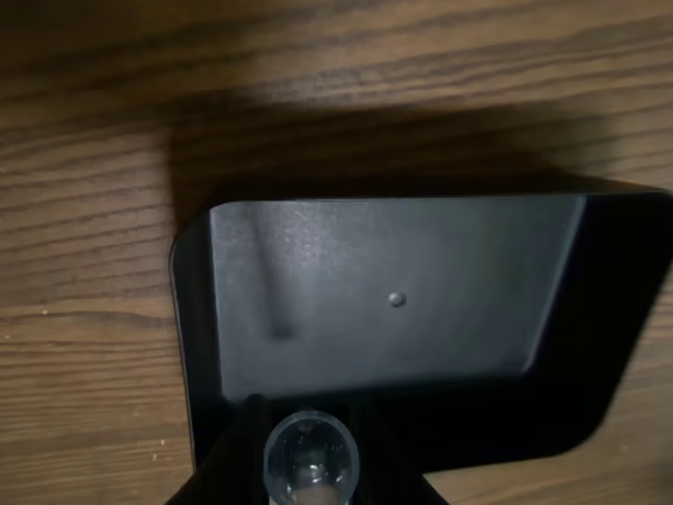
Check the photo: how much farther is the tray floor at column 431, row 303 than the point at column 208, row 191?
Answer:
1.8 inches
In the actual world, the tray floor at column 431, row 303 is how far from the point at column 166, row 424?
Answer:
5.5 inches
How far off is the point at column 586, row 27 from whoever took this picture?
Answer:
7.0 inches
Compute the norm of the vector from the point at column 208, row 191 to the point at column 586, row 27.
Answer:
6.1 inches
